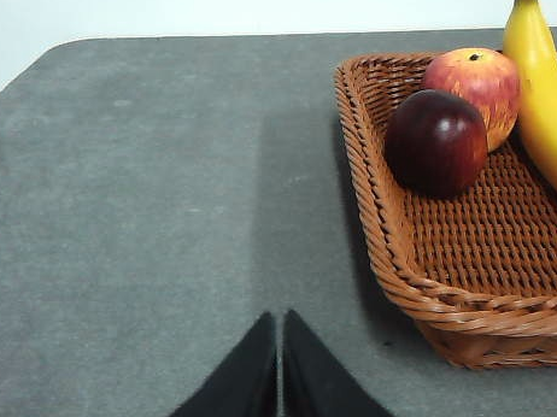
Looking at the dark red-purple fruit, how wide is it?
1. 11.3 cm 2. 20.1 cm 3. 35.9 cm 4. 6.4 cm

4.

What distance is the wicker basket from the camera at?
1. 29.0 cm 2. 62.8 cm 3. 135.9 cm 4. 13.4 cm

1.

